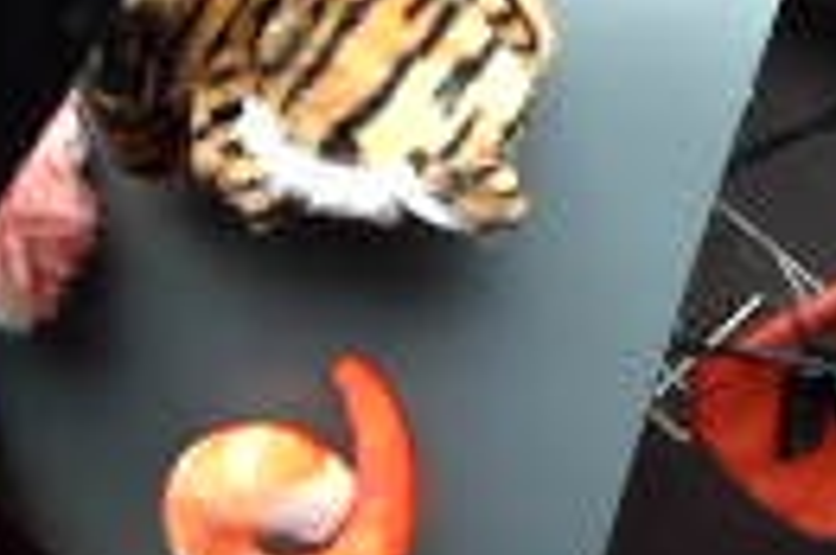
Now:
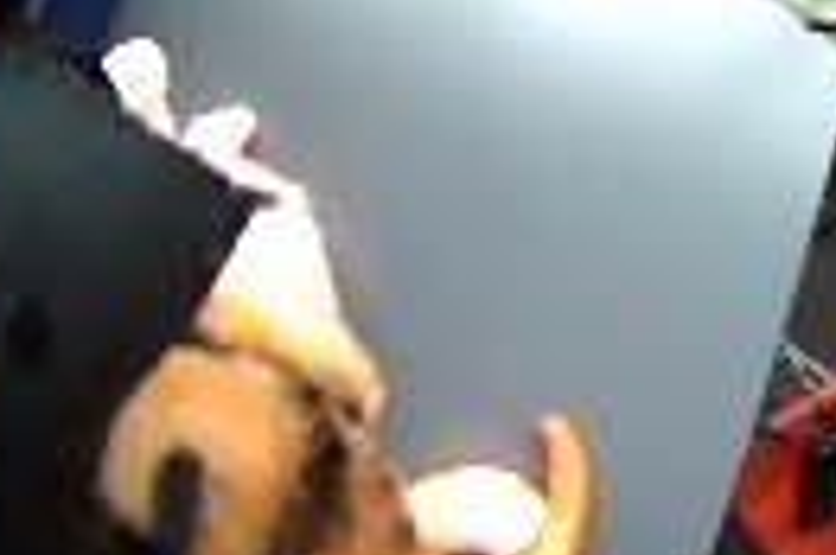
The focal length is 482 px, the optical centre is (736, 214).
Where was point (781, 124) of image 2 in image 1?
out of view
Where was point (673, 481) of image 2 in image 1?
[526, 461]
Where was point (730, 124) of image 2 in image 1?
out of view
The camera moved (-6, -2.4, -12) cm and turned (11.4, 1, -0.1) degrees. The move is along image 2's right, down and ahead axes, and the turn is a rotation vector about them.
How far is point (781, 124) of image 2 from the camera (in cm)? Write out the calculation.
Same point in image 1: out of view, so can't triangulate
Depth ≈ 34.2 cm
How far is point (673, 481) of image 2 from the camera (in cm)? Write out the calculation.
Same point in image 1: (526, 461)
Lens distortion: too large to triangulate
Depth ≈ 28.8 cm
